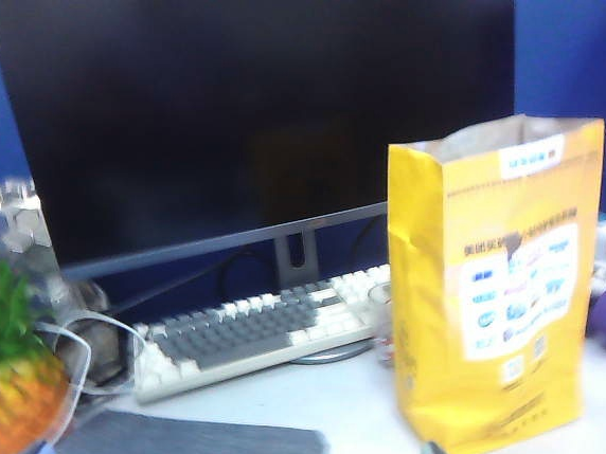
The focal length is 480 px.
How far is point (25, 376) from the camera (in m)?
0.489
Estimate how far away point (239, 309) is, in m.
0.719
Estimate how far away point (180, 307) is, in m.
0.779
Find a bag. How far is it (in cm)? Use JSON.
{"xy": [495, 275], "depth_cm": 36.9}
